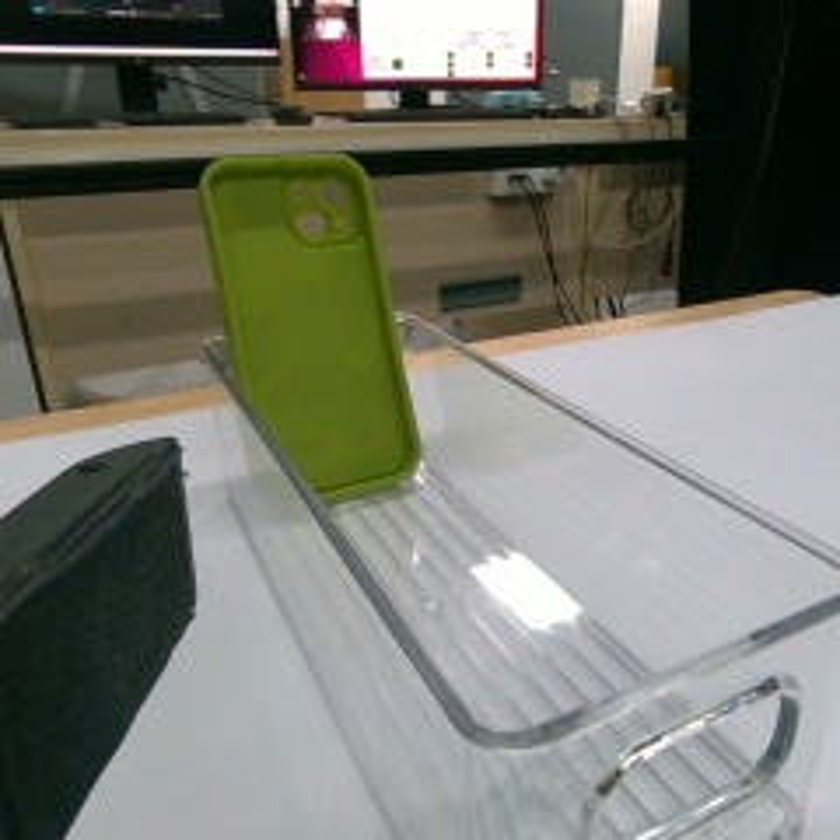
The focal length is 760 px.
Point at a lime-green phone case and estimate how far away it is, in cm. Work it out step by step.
Pixel: (288, 204)
Endpoints: (278, 159), (343, 495)
Apparent size = √((343 − 278)² + (495 − 159)²) = 342 px
True size ≈ 15.3 cm
Distance = focal length × true size ÷ apparent size = 760 × 15.3 ÷ 342 = 34.0 cm
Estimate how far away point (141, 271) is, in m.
1.398
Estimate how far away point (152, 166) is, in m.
1.044
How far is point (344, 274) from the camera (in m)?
0.349
